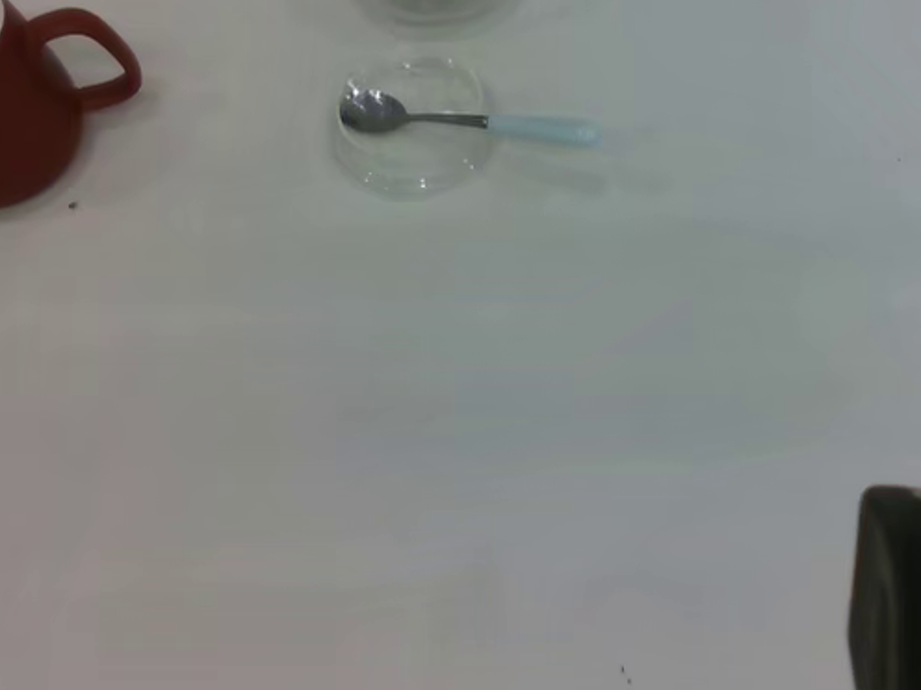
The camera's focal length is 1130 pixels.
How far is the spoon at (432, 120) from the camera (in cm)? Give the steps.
True size ~ 13.2 cm
Edges: (340, 106), (595, 145)
Size in the image = sqrt((595 - 340)**2 + (145 - 106)**2) = 258 px
Depth = focal length * true size / size in the image = 1130 * 13.2 / 258 = 57.8 cm
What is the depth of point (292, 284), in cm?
53.7
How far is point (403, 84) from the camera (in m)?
0.60
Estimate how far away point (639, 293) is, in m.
0.53
